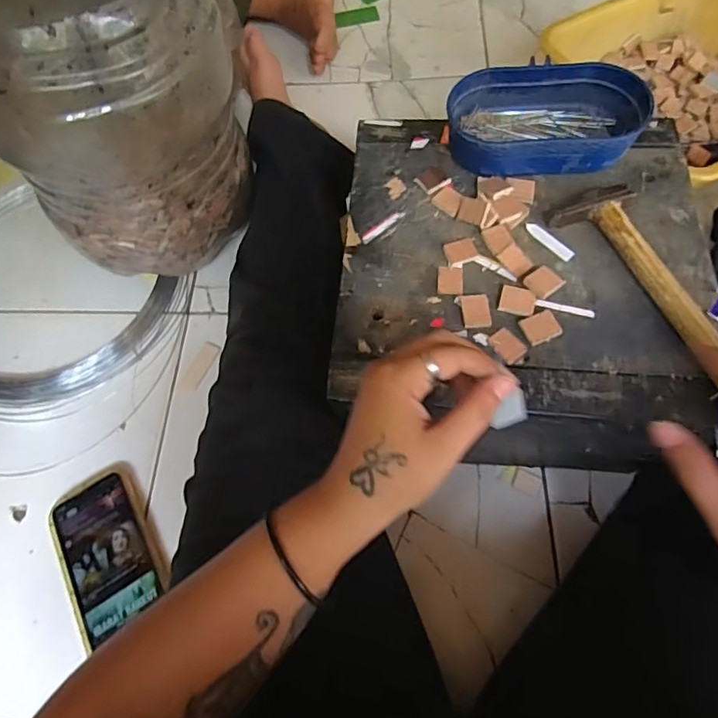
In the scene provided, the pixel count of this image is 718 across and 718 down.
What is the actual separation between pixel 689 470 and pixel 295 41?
0.816m

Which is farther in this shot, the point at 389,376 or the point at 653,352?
the point at 653,352

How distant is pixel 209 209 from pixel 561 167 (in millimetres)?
355

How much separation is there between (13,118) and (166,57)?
129 millimetres

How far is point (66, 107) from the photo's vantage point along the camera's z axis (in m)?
0.363

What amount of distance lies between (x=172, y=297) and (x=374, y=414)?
1.445ft

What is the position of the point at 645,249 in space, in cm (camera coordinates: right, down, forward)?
(20.9, -8.3, 38.3)

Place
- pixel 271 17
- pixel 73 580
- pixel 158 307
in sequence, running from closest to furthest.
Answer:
pixel 73 580
pixel 158 307
pixel 271 17

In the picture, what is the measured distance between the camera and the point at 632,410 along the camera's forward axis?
363 mm

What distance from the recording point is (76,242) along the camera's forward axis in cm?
54.4

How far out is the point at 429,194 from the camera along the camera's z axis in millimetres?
430

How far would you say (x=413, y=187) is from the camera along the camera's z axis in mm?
435

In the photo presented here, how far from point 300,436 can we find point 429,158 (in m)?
0.266

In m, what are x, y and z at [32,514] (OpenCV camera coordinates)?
(-0.341, 0.156, 0.558)

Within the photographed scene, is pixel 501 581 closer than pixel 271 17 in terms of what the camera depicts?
Yes

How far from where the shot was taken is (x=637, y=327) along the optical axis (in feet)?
1.256

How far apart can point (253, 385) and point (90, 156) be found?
23.8cm

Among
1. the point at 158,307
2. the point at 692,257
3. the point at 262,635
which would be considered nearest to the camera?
the point at 262,635

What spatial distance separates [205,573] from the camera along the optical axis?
307 mm

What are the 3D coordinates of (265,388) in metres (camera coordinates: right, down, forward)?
(-0.081, 0.021, 0.452)

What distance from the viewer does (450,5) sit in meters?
0.793

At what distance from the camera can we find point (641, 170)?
42.6cm

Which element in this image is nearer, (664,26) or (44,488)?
(44,488)
